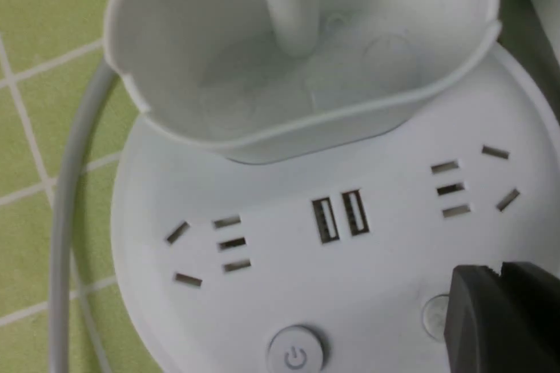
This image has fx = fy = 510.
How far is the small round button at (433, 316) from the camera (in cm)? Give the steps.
True span ≈ 1.2 cm
Endpoints: (431, 337), (436, 295)
Span in pixels = √((436 - 431)² + (337 - 295)²) = 42 px
Depth = focal length · true span / span in pixels = 510 · 1.2 / 42 = 14.6 cm
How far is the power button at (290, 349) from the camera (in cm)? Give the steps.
True span ≈ 1.5 cm
Endpoints: (268, 349), (322, 349)
Span in pixels = 322 - 268 = 54 px
Depth = focal length · true span / span in pixels = 510 · 1.5 / 54 = 14.2 cm
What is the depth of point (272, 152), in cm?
12.6
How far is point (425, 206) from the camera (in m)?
0.15
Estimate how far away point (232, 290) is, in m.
0.15
